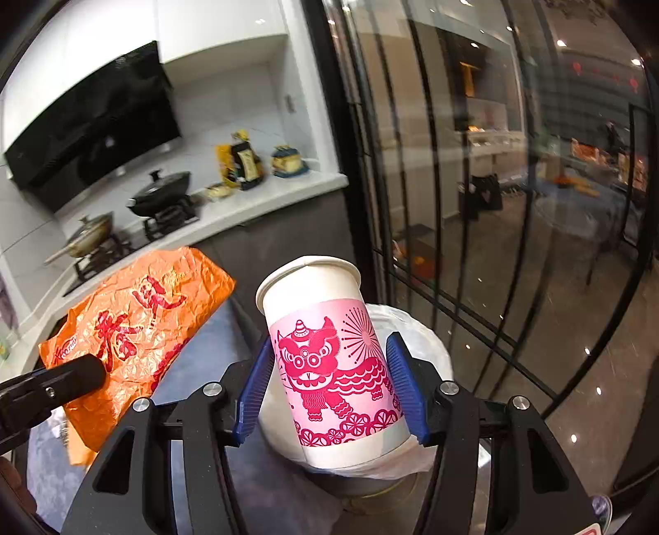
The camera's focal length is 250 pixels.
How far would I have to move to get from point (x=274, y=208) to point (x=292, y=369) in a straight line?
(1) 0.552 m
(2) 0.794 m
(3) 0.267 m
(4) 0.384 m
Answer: (2) 0.794 m
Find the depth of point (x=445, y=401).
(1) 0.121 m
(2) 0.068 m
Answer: (2) 0.068 m
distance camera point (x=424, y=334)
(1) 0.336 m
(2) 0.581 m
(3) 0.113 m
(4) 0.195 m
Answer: (1) 0.336 m
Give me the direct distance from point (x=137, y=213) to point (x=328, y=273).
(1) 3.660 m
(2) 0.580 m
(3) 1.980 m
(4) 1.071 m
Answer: (4) 1.071 m
